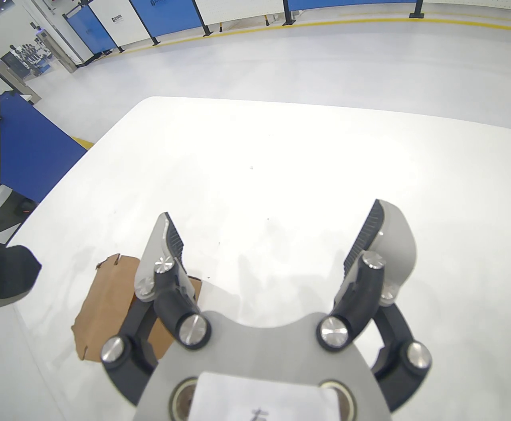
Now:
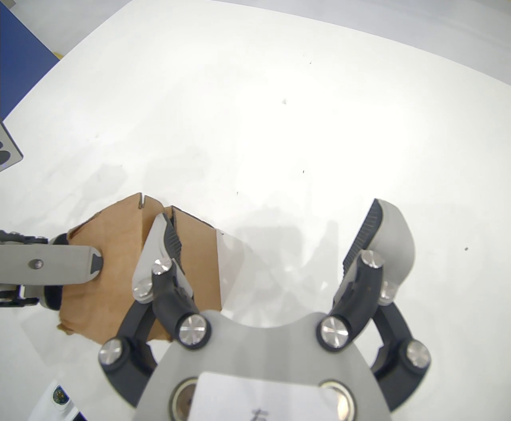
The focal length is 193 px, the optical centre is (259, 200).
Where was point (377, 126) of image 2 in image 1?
[321, 175]
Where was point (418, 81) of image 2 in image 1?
[351, 134]
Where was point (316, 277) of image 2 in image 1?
[283, 305]
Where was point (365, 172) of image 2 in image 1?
[315, 213]
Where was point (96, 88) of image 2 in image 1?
[114, 174]
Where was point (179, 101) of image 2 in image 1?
[175, 177]
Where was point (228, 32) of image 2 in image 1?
[209, 121]
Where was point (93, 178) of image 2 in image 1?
[111, 245]
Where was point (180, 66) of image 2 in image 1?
[175, 151]
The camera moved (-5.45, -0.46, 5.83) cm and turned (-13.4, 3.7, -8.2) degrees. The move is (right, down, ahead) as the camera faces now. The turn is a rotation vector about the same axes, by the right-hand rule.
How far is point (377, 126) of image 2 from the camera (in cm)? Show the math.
Same point in image 1: (321, 175)
Lens distortion: small
With the camera's turn undone = (321, 175) rotated by (13.4, -3.7, 8.2) degrees = (317, 137)
Parallax in x = 317 - 377 = -60 px
Pixels from centre = 317 - 259 = 58 px
Depth = (focal length * move right - pixels from centre * move ahead) / parallax = (193 * (-5.45) - 58 * 5.83) / (-60) = (-1051.85 - 338.14) / (-60) = -1389.99 / (-60) = 23.2 cm
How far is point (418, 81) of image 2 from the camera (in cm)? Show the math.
Same point in image 1: (351, 134)
Lens distortion: too large to triangulate
Depth by eye ≈ 24.4 cm
